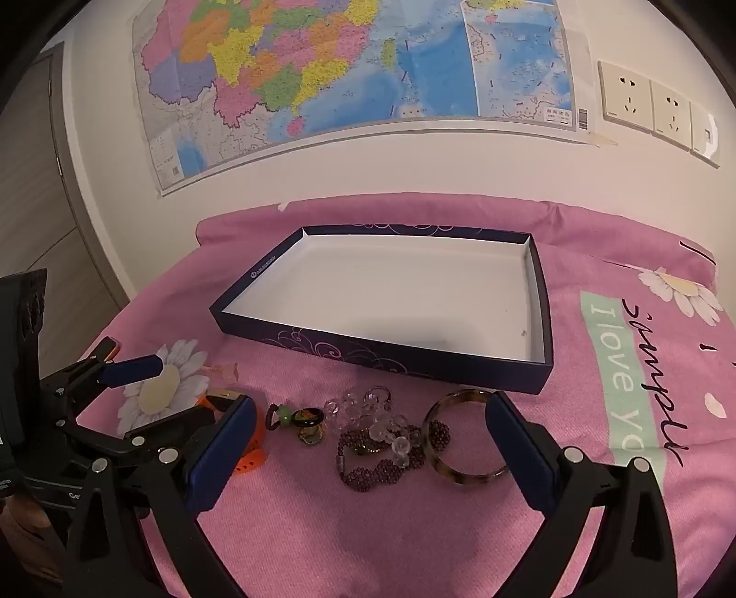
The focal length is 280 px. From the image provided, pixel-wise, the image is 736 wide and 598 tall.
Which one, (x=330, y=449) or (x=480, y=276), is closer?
(x=330, y=449)

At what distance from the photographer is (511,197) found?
0.329 metres

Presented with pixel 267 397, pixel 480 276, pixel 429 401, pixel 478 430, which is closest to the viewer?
pixel 478 430

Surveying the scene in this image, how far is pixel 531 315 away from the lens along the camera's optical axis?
0.214m

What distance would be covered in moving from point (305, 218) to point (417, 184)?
195 mm

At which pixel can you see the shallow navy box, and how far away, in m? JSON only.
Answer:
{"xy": [368, 354], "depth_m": 0.195}

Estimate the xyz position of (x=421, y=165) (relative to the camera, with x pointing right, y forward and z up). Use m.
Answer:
(0.073, 0.351, 0.214)

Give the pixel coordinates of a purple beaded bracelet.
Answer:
(377, 469)

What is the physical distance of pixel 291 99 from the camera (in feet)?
1.089

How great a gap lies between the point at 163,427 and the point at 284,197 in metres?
0.453

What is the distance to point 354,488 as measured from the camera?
13.8 centimetres

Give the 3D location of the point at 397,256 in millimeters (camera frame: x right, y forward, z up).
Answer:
(32, 319, 71)

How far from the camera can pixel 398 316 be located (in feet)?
0.793

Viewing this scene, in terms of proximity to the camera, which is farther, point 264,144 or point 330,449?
point 264,144

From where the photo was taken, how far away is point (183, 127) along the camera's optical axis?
0.412m

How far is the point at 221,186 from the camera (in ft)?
1.611

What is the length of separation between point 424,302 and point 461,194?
20.5 cm

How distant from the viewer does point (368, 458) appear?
0.497ft

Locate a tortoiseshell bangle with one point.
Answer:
[465, 476]

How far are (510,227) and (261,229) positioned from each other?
1.396ft

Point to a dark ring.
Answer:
(307, 417)
